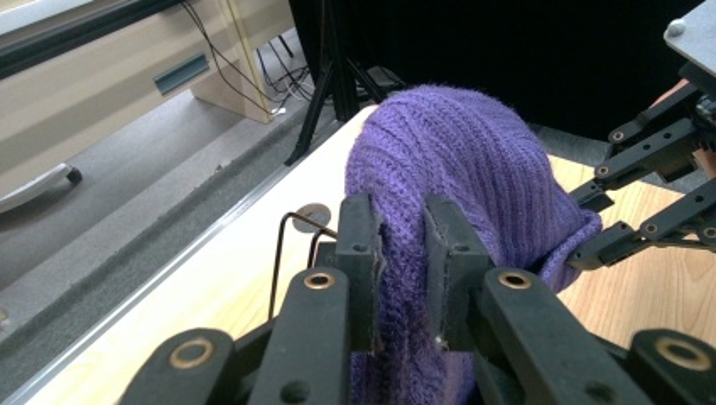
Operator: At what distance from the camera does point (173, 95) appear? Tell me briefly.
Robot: Estimated at 1.28 m.
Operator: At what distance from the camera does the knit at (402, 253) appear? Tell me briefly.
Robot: Estimated at 0.09 m.
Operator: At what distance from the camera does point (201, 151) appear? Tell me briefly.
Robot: Estimated at 1.56 m.
